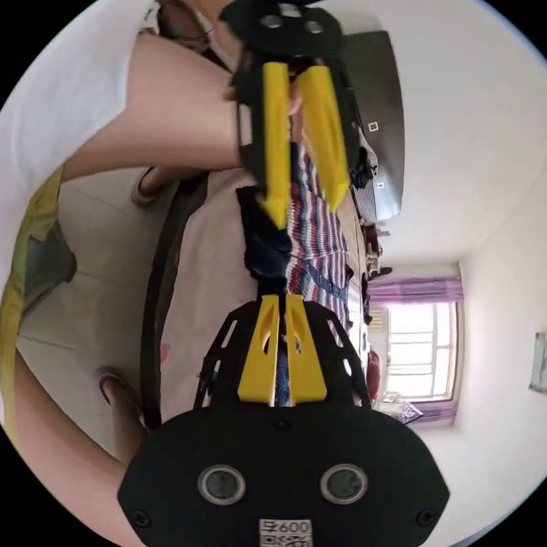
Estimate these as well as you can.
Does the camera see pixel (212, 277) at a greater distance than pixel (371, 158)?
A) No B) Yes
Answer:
A)
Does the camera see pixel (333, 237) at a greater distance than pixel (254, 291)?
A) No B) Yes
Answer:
B)
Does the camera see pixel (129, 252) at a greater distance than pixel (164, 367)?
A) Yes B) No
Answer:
A)
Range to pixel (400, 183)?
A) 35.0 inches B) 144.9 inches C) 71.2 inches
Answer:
C)
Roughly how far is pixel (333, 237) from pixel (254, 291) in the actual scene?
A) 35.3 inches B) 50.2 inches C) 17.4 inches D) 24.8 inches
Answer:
C)
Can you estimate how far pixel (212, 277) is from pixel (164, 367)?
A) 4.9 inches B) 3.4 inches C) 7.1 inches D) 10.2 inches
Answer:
C)
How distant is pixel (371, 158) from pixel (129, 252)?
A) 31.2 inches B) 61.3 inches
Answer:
B)
